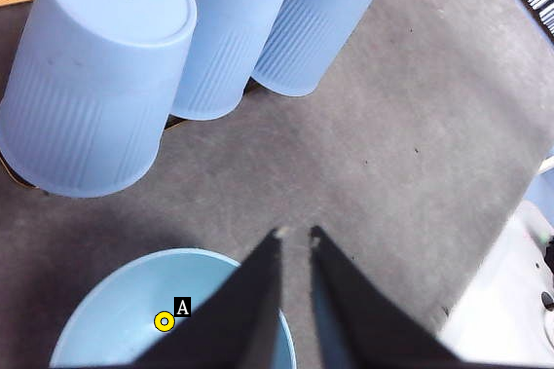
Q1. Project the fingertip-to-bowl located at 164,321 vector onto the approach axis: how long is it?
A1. About 9.6 centimeters.

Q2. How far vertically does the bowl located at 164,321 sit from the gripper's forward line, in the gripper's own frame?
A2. 11.8 centimeters down.

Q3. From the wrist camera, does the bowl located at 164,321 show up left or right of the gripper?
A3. Left.

